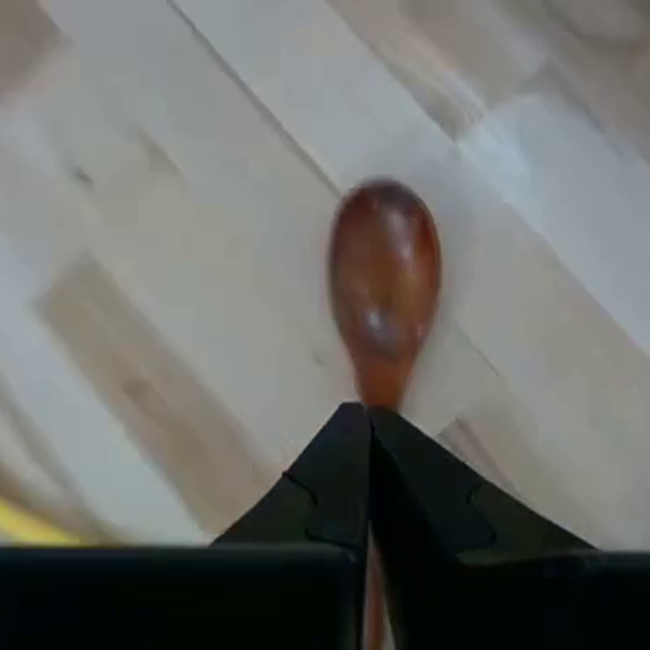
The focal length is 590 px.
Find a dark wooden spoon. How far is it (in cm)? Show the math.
Pixel: (385, 271)
Endpoints: (329, 295), (439, 295)
Apparent size = 439 - 329 = 110 px
Real size ~ 3.9 cm
Depth = focal length * real size / apparent size = 590 * 3.9 / 110 = 20.9 cm
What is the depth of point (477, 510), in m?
0.066
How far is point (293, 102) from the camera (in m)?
0.232
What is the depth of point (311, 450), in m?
0.083
